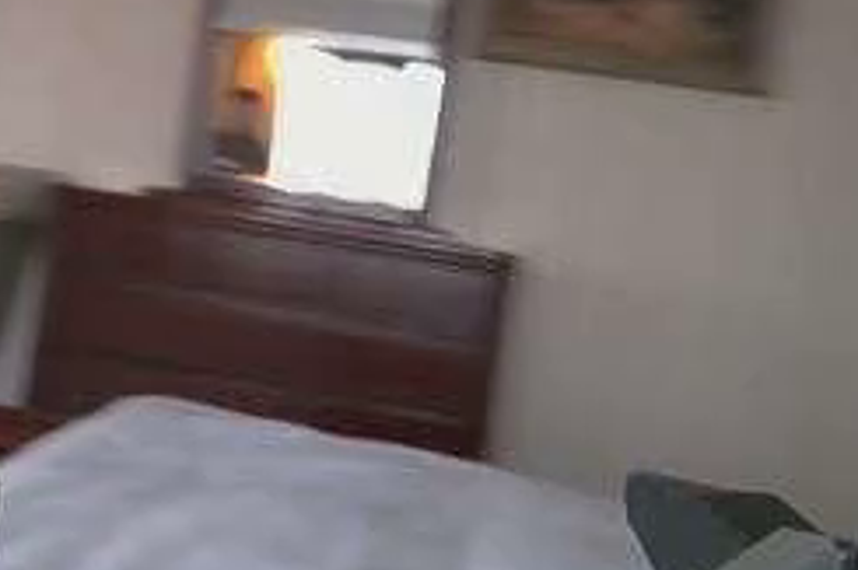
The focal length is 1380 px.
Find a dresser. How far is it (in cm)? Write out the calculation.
Position in the image: (341, 323)
Opposite edges: (45, 293), (498, 341)
Span in the image = √((498 − 45)² + (341 − 293)²) = 456 px
True span ≈ 107.1 cm
Distance from the camera = focal length × true span ÷ span in the image = 1380 × 107.1 ÷ 456 = 324.1 cm
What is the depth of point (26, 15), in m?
3.773
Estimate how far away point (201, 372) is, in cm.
324.8
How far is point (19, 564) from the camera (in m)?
1.085
